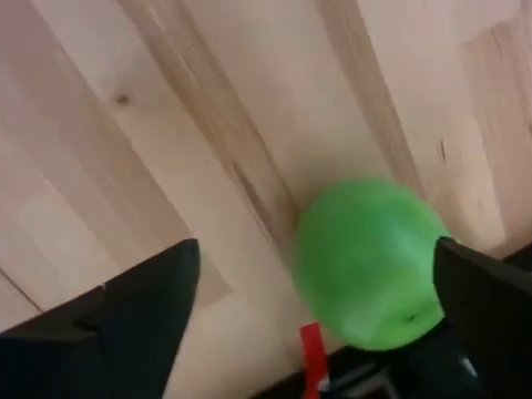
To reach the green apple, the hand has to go right.
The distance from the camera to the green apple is 16.6cm.
